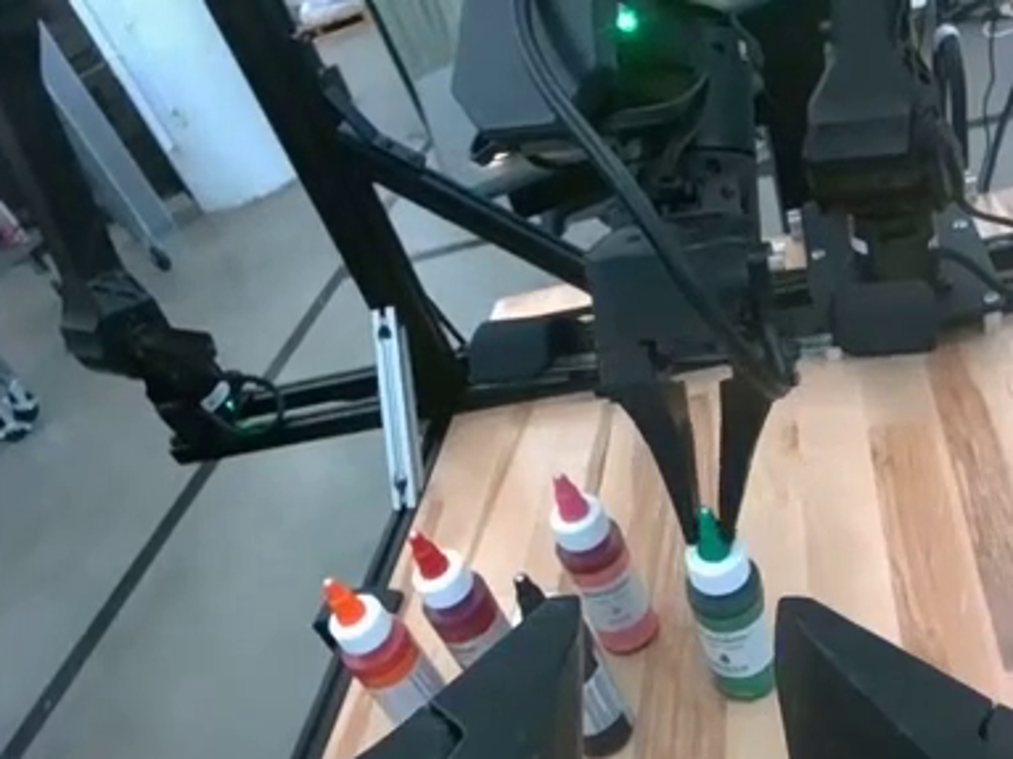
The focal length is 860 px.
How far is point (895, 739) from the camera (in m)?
0.072
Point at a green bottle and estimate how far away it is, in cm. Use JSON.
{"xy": [728, 593], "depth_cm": 37.9}
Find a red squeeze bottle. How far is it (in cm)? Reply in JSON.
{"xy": [464, 609], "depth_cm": 42.8}
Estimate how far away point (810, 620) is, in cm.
9.6
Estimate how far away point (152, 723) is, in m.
1.786
